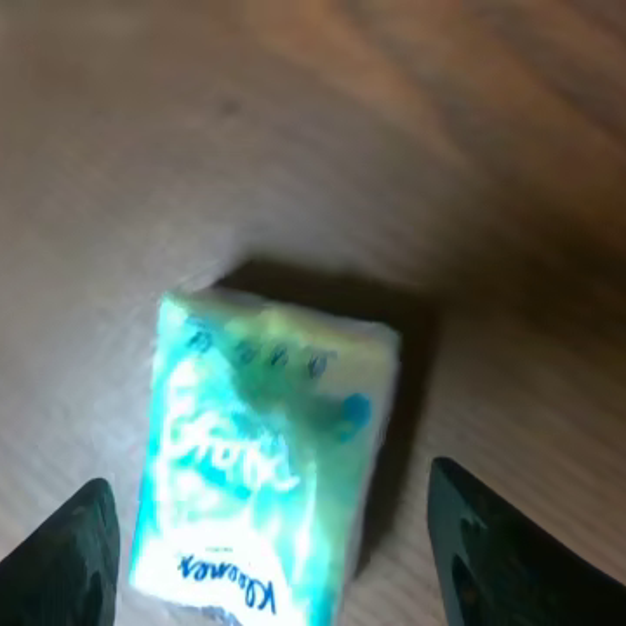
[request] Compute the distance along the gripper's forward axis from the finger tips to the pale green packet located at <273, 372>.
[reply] About 2.6 centimetres.
